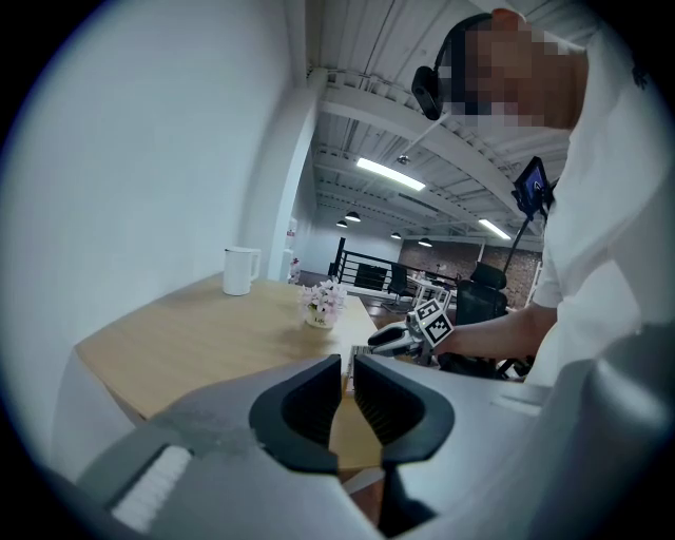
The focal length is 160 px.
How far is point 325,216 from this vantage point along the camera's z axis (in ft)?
14.769

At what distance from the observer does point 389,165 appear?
8.873 feet

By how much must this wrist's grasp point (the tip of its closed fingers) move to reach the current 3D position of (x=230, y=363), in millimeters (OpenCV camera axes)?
(-302, 187, 229)

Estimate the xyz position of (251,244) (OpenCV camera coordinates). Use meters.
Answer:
(-0.774, -0.249, 1.260)

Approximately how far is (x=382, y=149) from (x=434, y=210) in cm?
224.3

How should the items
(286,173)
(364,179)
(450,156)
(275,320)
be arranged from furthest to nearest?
1. (364,179)
2. (450,156)
3. (286,173)
4. (275,320)

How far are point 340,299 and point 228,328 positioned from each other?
0.415m

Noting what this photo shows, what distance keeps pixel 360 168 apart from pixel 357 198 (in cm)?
116.0

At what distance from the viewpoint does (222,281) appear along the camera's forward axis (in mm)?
818

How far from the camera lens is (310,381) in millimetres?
70

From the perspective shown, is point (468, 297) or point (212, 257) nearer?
point (212, 257)

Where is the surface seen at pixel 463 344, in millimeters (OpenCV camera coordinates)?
(329, 193, 346)

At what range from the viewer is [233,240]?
1049mm

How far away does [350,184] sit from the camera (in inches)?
155.82

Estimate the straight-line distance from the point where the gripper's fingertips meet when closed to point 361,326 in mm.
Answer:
660

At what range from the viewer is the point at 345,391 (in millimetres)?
343

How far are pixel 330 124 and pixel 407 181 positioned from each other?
60.38 inches

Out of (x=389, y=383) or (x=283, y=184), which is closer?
(x=389, y=383)

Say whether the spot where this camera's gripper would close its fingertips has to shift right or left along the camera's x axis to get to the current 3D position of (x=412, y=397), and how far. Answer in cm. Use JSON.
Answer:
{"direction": "right", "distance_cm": 2.2}

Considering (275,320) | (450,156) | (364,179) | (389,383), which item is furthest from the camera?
(364,179)

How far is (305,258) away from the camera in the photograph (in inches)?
183.85

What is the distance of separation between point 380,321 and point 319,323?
230.6 cm

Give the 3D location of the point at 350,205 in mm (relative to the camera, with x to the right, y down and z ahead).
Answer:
(281, -2011, 4498)

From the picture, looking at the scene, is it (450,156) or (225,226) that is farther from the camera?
(450,156)

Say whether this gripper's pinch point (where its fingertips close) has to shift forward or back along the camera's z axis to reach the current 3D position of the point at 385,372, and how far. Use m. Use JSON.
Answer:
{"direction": "back", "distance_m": 0.033}

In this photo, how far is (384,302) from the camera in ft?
12.039

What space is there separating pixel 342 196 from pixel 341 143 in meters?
1.798
